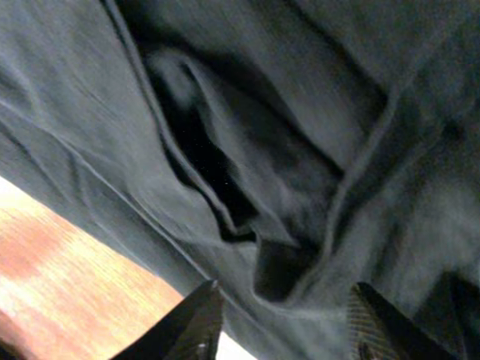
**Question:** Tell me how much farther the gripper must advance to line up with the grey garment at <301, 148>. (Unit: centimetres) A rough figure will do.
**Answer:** Something like 5 cm.

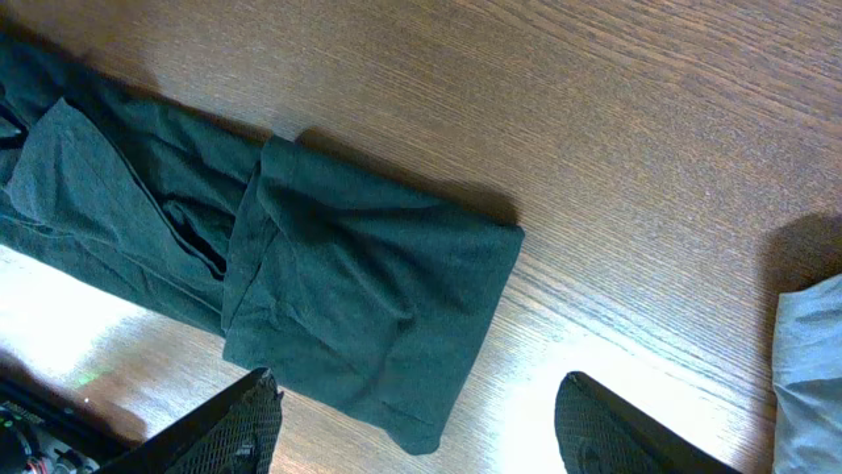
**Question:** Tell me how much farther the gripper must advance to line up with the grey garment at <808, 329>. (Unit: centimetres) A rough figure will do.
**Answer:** Something like 13 cm.

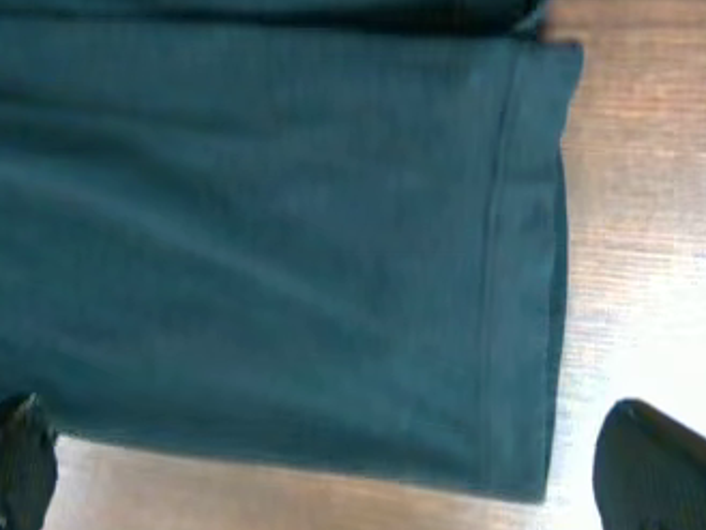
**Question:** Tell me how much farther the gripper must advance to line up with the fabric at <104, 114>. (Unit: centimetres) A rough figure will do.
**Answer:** Something like 18 cm.

